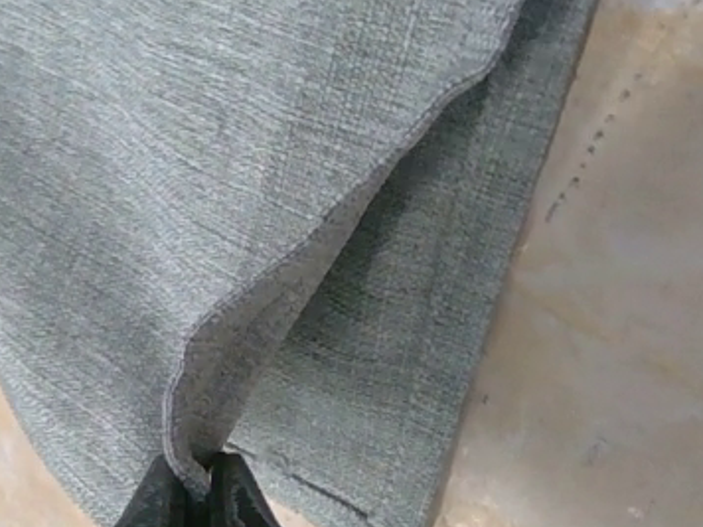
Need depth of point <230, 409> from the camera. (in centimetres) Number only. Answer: 14.3
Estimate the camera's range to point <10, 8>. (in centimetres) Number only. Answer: 18.1
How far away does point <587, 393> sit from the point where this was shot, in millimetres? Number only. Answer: 140
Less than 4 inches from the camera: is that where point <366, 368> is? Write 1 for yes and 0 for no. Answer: 0
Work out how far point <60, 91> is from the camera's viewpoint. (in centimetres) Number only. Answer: 18.1
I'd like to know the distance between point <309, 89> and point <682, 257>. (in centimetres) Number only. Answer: 6.4
